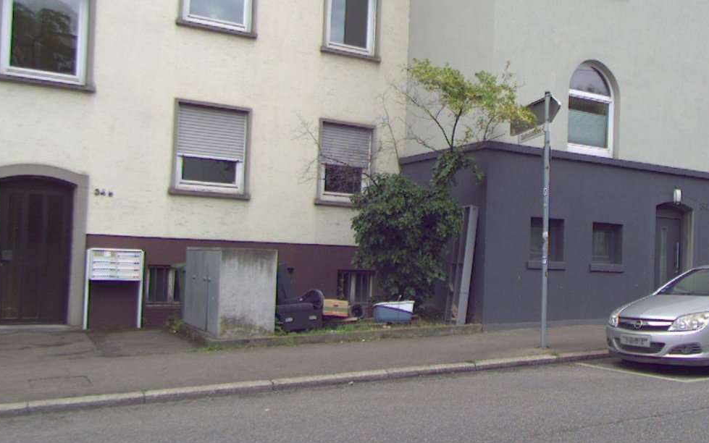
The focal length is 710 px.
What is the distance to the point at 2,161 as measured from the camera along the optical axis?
11717mm

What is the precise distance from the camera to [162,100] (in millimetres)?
12839

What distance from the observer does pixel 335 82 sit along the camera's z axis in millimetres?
14275

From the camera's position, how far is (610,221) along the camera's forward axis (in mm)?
13662

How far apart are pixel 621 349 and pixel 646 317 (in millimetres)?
576

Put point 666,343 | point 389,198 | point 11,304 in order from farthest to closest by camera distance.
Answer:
point 11,304, point 389,198, point 666,343

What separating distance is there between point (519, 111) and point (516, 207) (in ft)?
8.18

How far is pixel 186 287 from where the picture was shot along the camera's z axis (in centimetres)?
1158

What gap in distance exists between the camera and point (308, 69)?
14.1m

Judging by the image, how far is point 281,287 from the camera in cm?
1117

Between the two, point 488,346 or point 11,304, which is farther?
point 11,304

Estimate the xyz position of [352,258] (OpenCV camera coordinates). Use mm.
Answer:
(-19, 598, 12036)

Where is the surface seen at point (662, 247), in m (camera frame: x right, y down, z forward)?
(6.46, 0.53, 14.48)

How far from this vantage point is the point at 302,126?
45.8 feet

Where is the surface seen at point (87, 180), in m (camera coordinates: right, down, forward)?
(-4.41, -0.66, 12.30)

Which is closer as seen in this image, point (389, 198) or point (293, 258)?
point (389, 198)

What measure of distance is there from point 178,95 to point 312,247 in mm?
3672

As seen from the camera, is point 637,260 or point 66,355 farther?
point 637,260

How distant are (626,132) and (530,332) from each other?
4.94m

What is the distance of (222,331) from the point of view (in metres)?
10.2

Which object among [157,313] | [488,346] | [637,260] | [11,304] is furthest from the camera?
[637,260]

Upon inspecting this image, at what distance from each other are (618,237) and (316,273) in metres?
5.98

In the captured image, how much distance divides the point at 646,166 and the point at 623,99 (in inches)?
54.3
